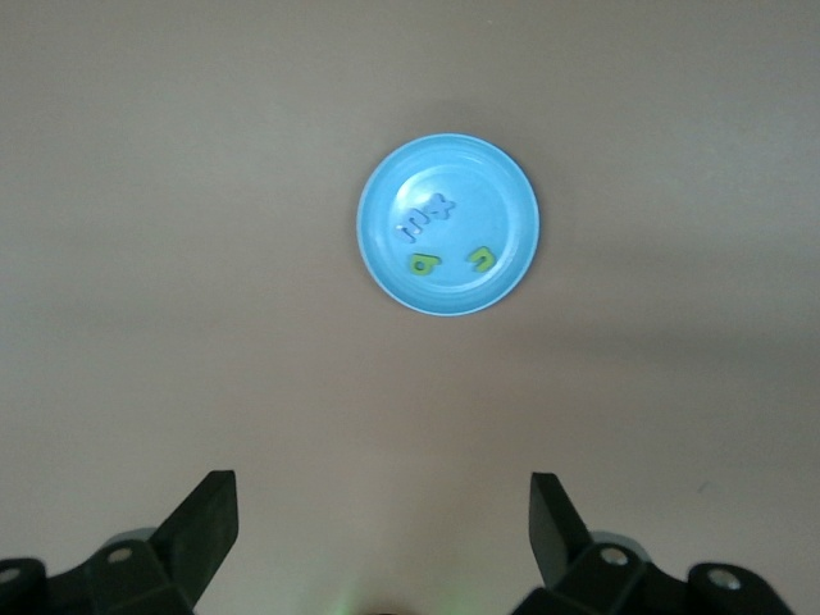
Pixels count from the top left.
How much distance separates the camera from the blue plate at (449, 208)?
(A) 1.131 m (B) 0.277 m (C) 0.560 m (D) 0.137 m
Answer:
C
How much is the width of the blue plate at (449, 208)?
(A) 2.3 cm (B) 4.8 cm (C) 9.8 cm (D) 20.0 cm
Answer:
D
